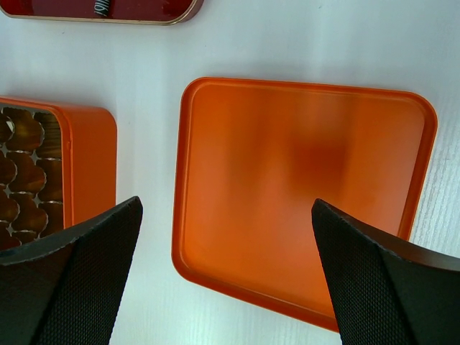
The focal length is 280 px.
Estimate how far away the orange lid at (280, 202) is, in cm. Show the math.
Physical span ~ 19.2 cm
Edge pixels: (175, 193), (414, 215)
Span in pixels = sqrt((414 - 175)**2 + (215 - 193)**2) = 240 px
Distance = focal length * physical span / span in pixels = 280 * 19.2 / 240 = 22.4 cm
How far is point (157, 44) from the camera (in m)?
0.25
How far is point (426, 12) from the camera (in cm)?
17.4
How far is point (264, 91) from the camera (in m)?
0.22
